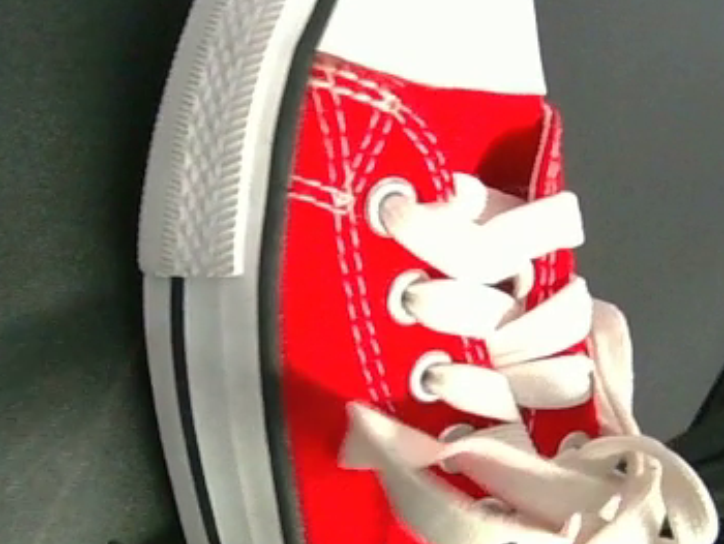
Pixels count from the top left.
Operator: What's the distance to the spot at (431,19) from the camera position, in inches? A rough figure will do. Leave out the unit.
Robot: 5
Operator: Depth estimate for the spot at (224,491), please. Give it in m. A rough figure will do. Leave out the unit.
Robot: 0.13
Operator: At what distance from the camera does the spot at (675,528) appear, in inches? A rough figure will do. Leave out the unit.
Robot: 5
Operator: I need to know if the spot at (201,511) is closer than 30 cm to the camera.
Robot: yes
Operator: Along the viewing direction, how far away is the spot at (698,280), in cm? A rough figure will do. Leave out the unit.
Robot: 44
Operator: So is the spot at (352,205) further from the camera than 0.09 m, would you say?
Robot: yes
